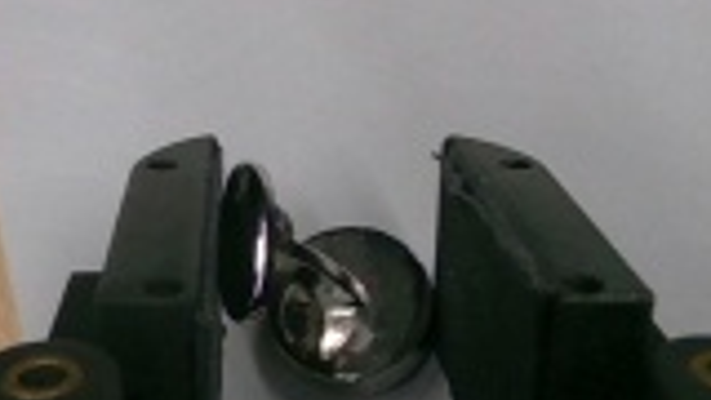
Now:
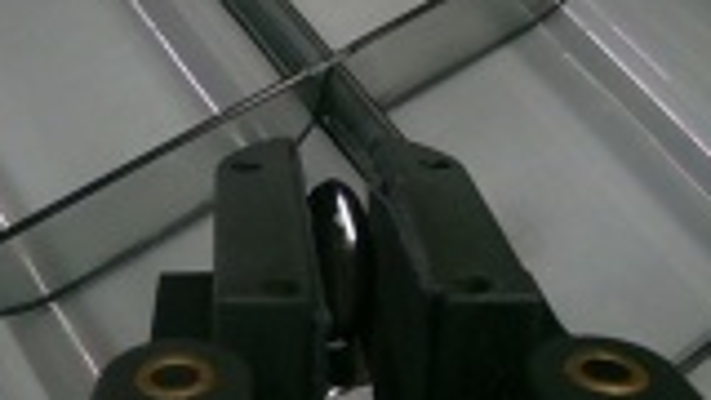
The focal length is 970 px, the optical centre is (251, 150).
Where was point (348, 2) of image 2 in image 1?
out of view
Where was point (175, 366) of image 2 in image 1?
on the gripper
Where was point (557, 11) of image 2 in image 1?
out of view
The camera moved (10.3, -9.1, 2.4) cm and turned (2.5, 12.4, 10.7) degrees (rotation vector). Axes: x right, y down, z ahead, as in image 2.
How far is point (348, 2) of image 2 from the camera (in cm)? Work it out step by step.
Match in image 1: out of view, so can't triangulate
Depth by eye ≈ 16.9 cm
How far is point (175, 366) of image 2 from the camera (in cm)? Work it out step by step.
Match in image 1: it moves with the camera, so can't triangulate
Depth by eye ≈ 7.0 cm
